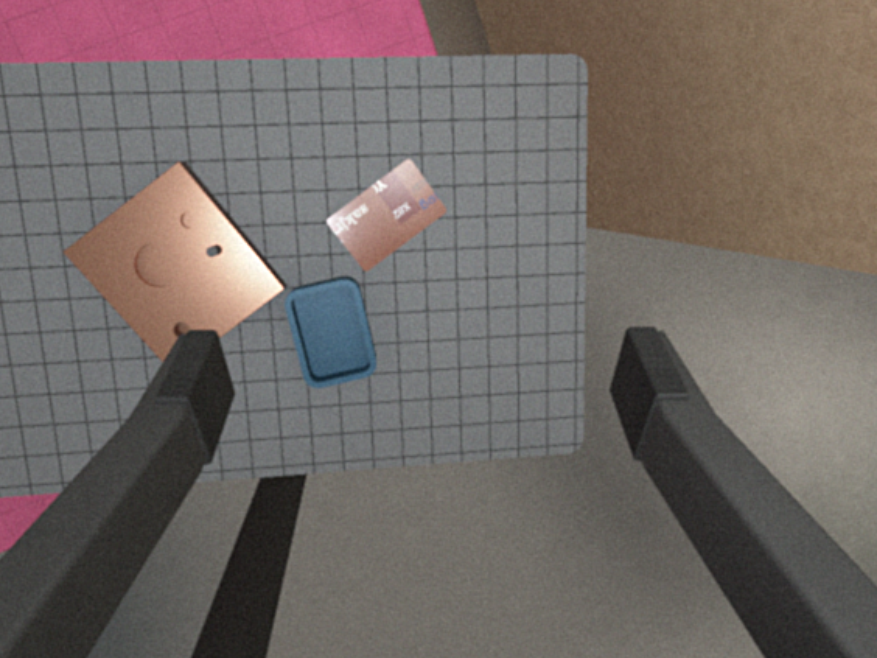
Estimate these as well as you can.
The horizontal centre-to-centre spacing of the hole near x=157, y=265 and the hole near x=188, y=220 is 1.7 inches.
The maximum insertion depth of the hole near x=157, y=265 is 0.2 inches.
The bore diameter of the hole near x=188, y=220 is 0.5 inches.
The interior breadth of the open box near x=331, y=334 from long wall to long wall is 2.0 inches.
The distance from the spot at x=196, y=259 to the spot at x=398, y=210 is 6.5 inches.
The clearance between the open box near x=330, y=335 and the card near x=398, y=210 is 0.4 inches.
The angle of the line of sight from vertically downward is 15°.
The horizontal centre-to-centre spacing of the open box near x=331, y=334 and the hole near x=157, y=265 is 5.7 inches.
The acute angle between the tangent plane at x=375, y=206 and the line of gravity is 90°.
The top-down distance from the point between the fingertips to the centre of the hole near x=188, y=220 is 6.0 inches.
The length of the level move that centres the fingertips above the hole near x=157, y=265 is 7.0 inches.
